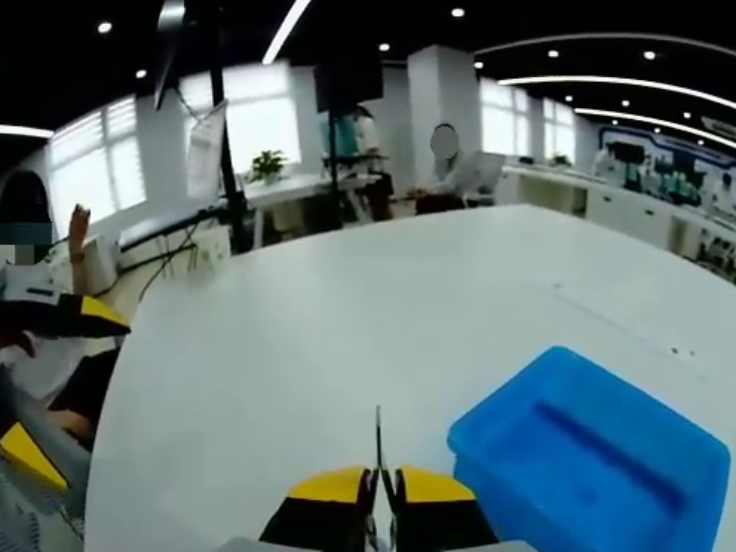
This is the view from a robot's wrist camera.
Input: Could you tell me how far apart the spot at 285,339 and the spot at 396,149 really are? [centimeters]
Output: ~482.1 centimeters.
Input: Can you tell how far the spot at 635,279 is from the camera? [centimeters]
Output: ~40.1 centimeters.
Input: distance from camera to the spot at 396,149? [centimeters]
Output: ~464.6 centimeters.
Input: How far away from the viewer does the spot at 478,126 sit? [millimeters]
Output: ~3940 millimeters.
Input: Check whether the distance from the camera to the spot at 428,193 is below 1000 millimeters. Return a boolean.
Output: False
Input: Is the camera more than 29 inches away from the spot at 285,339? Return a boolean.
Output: False
